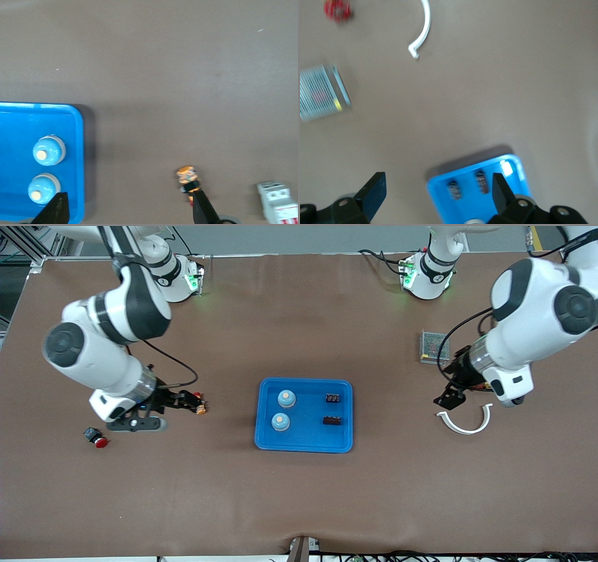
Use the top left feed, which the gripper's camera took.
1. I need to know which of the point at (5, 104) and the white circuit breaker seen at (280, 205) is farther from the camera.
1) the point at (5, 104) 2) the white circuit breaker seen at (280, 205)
1
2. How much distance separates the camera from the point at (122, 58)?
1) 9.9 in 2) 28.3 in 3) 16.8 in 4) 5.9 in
3
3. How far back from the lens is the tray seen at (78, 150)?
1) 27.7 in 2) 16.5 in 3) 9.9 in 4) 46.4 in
2
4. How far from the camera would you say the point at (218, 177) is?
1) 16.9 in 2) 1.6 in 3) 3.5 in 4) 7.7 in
1
